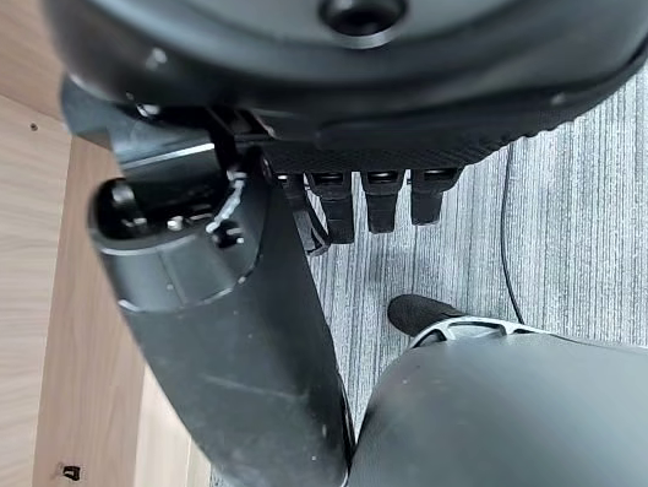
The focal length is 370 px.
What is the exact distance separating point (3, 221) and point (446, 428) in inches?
27.81

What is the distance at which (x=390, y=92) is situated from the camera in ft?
0.159

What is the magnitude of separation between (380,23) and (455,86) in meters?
0.013

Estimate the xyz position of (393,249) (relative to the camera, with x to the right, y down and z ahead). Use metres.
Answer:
(0.111, 0.010, 0.584)

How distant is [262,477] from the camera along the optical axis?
3.48 inches

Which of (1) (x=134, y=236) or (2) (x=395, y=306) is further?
(2) (x=395, y=306)

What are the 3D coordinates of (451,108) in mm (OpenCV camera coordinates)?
(18, -19, 52)

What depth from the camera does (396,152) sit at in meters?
0.067

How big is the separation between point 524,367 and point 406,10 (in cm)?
9.2

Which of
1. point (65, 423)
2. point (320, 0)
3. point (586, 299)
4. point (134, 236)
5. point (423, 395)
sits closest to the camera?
point (320, 0)

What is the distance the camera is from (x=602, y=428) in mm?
71

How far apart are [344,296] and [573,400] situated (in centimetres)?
52.3

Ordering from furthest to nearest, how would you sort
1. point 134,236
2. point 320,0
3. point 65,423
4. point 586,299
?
point 65,423
point 586,299
point 134,236
point 320,0

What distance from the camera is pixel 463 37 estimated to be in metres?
0.043

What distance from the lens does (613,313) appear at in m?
0.493

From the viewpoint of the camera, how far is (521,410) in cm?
7.9

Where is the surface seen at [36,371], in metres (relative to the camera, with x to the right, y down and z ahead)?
(-0.475, 0.212, 0.626)

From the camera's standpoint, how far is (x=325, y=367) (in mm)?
83

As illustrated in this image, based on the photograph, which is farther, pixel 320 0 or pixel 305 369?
pixel 305 369

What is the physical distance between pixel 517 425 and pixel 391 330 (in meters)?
0.509

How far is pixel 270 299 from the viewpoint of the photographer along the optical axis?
2.60 inches

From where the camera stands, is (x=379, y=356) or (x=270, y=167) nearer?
(x=270, y=167)

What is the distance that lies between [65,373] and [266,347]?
71.7 cm
